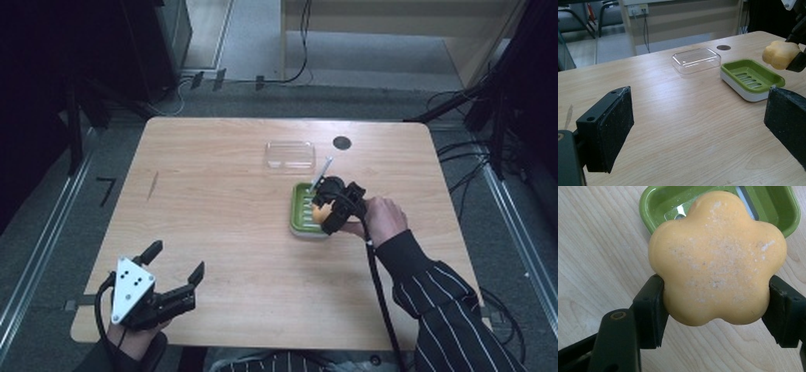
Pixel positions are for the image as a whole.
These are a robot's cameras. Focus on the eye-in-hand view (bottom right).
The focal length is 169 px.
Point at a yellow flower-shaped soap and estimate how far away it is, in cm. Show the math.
Position in the image: (715, 257)
Opposite edges: (665, 303), (774, 226)
Apparent span = √((774 − 665)² + (303 − 226)²) = 133 px
True span ≈ 6.0 cm
Depth = focal length × true span / apparent span = 169 × 6.0 / 133 = 7.6 cm
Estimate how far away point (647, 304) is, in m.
0.065
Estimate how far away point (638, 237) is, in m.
0.161
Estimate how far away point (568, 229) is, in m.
0.150
